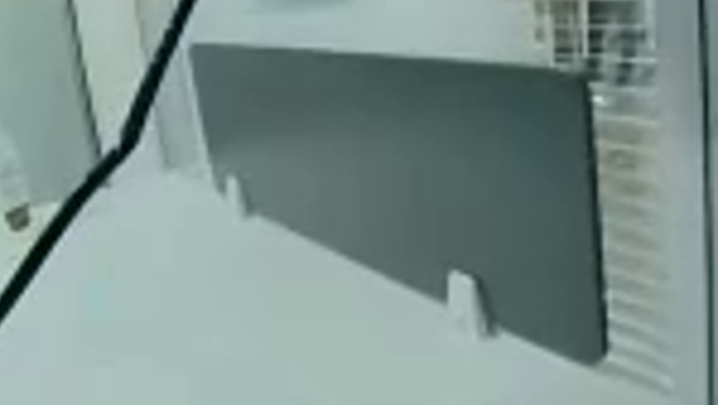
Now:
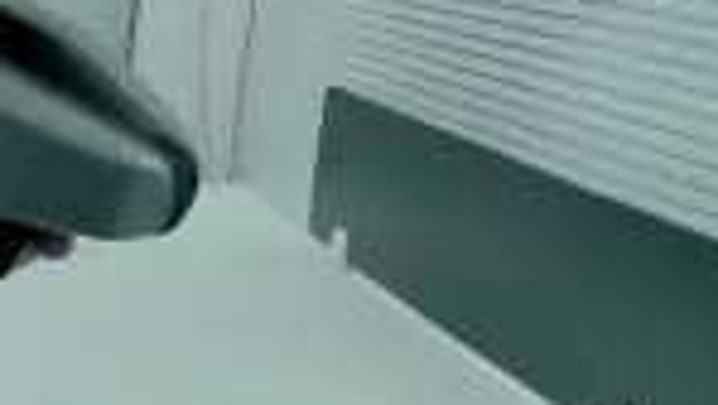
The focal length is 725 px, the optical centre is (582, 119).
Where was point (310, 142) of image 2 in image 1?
[193, 101]
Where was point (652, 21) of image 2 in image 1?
out of view
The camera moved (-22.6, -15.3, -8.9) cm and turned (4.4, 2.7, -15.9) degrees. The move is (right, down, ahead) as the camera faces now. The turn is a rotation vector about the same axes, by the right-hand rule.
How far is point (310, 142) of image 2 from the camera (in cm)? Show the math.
Same point in image 1: (193, 101)
Lens distortion: too large to triangulate
Depth ≈ 121.0 cm
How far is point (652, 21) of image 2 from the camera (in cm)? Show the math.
Same point in image 1: out of view, so can't triangulate
Depth ≈ 76.0 cm
